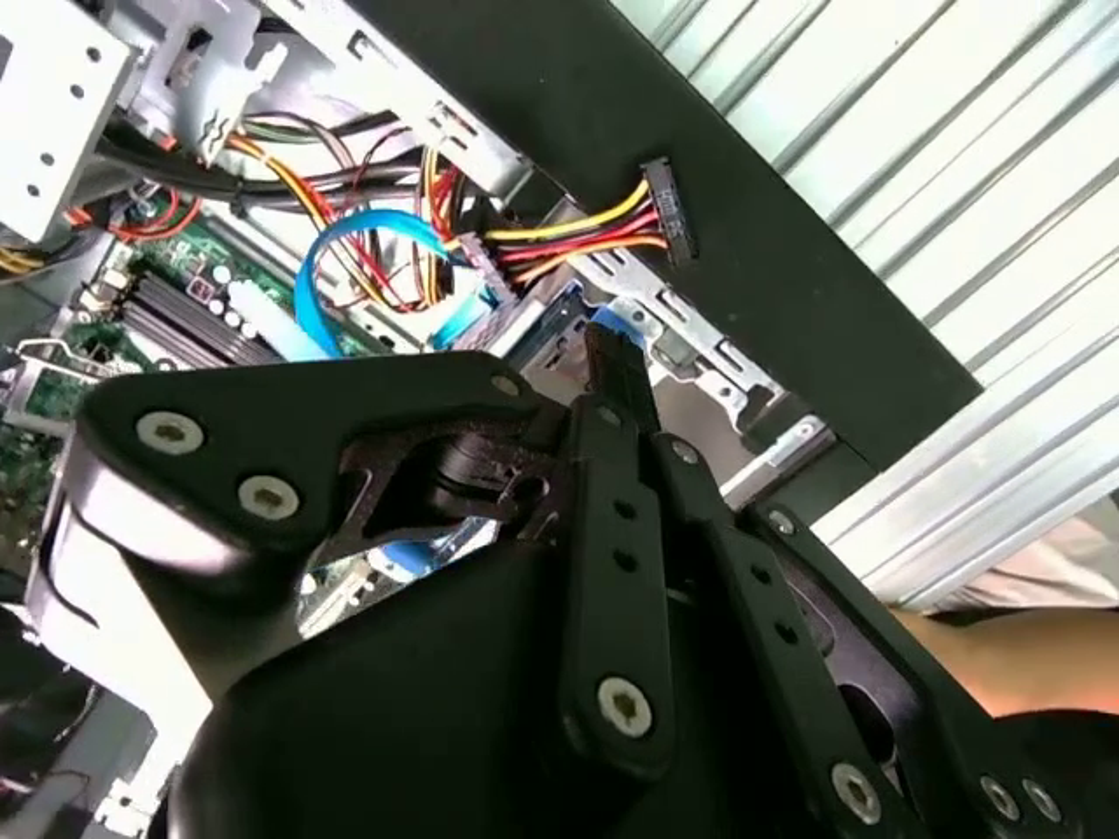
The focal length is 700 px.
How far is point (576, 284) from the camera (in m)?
0.20
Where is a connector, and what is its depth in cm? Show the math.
Position in the image: (658, 173)
Opposite edges: (654, 161), (685, 261)
Span in the image = √((685 - 654)² + (261 - 161)²) = 105 px
Real span ≈ 2.3 cm
Depth = focal length · real span / span in the image = 700 · 2.3 / 105 = 15.3 cm
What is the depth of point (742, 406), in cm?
20.7
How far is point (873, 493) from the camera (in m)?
0.42
